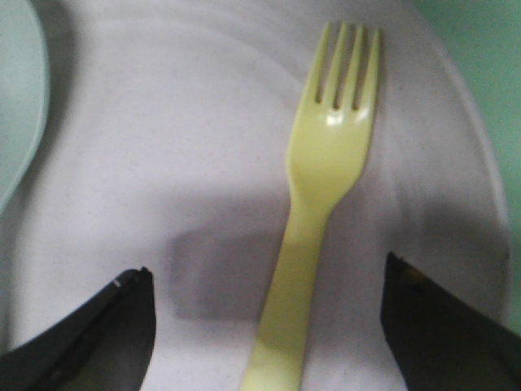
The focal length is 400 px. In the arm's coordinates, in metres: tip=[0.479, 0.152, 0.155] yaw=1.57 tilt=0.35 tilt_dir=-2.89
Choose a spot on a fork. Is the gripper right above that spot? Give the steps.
Fork: pixel (330, 140)
Going straight down, the gripper lands at: (272, 279)
Offset right in the image ≈ 0.020 m
Offset up in the image ≈ 0.046 m
Image right, in the arm's axes = (cos(yaw), sin(yaw)) = (cos(1.57), sin(1.57)) = (0.001, 1.000)
Image up, in the arm's axes = (-sin(yaw), cos(yaw)) = (-1.000, 0.001)
Move = offset right · image right + offset up · image up = 0.020 · (0.001, 1.000) + 0.046 · (-1.000, 0.001) = (-0.046, 0.020) m
New position = tip + move = (0.479, 0.152) + (-0.046, 0.020) = (0.433, 0.172) m
Distance to move = √((-0.046)² + 0.020²) = 0.050 m
Lined up (within 0.02 m)? 0.050 ≥ 0.02, so no
